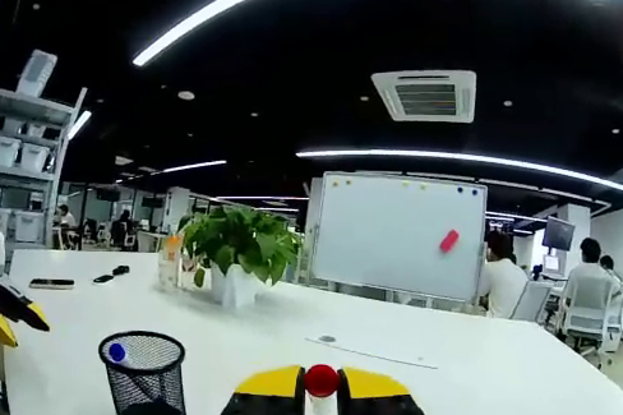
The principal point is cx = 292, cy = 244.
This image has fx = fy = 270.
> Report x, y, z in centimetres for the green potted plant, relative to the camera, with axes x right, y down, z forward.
(-16.8, 0.0, 70.3)
